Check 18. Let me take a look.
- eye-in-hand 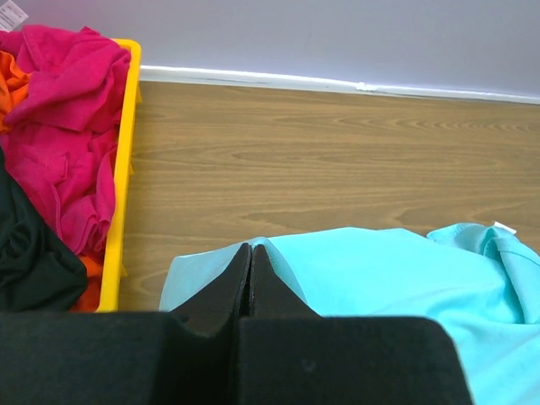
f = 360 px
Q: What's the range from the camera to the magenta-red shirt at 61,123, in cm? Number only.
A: 36.8
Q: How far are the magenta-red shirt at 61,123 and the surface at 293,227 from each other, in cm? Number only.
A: 27.1
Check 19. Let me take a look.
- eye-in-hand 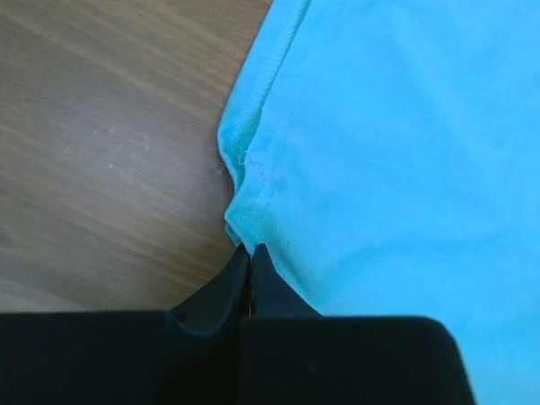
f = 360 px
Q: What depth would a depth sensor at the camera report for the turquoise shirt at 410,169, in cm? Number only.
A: 18.4
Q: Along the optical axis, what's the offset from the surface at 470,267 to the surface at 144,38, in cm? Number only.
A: -3.5
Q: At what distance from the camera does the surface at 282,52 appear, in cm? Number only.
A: 17.0
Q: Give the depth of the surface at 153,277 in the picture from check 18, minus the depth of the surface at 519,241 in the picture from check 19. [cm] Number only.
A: 14.8
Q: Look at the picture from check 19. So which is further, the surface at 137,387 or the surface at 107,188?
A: surface at 107,188
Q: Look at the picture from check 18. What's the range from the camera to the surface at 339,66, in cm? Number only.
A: 56.5
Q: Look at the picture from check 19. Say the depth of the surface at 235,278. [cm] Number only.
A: 10.3
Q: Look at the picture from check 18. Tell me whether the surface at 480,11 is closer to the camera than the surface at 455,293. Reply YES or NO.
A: NO
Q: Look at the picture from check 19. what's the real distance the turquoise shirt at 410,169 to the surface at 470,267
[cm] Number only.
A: 6.3
